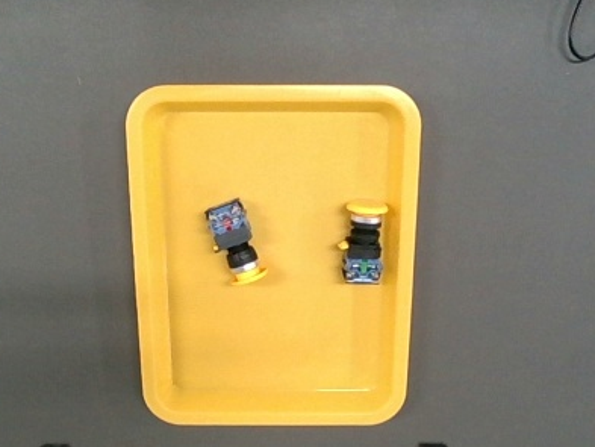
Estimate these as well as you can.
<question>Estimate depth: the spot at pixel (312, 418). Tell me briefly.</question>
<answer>From the viewpoint of this photo, the spot at pixel (312, 418) is 59.2 centimetres away.</answer>
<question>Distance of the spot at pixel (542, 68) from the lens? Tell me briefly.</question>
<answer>From the lens, the spot at pixel (542, 68) is about 55.7 centimetres away.</answer>
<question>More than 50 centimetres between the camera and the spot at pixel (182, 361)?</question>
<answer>yep</answer>
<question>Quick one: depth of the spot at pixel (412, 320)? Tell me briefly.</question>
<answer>The camera sees the spot at pixel (412, 320) at a depth of 59.9 centimetres.</answer>
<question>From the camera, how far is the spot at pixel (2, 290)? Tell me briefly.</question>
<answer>The depth of the spot at pixel (2, 290) is 58.2 centimetres.</answer>
